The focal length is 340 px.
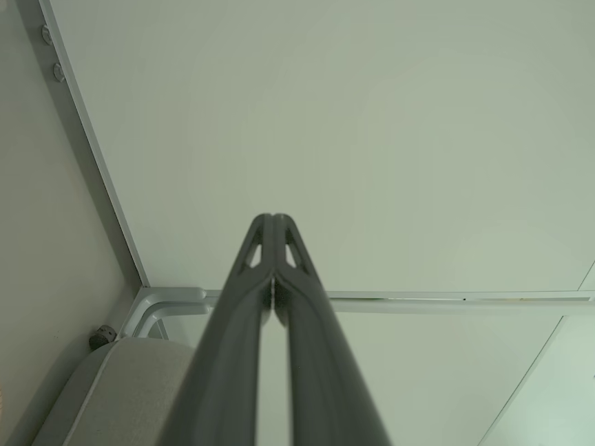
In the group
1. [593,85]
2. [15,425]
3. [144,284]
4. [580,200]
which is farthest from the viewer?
[144,284]

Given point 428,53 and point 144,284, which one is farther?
point 144,284

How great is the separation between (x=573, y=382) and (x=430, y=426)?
0.496 meters

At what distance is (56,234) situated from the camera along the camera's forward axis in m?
0.683

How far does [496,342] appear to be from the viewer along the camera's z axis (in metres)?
1.023

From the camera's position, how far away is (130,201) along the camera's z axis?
0.812 m

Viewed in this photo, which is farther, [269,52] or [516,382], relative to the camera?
[516,382]

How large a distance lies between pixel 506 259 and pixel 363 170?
44.2cm

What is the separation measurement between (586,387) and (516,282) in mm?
589

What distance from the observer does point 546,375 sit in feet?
3.623

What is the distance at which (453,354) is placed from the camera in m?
1.057

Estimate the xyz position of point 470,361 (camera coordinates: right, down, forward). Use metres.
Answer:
(0.536, 0.432, 1.072)

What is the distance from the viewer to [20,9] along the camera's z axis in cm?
60.9

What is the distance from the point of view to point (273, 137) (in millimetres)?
728

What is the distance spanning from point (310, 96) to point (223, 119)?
189mm

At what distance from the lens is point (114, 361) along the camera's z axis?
0.694 m

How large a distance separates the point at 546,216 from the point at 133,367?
98.5cm

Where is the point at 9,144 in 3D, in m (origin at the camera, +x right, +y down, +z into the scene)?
(-0.545, -0.151, 0.574)

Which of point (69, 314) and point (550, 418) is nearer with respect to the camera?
point (69, 314)

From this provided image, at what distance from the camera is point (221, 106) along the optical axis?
27.31 inches

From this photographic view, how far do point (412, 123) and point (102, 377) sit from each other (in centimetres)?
83.4

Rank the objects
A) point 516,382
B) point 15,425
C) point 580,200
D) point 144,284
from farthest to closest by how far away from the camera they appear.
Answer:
point 516,382
point 144,284
point 580,200
point 15,425

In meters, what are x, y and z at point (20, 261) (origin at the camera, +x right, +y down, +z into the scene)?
(-0.531, 0.073, 0.583)
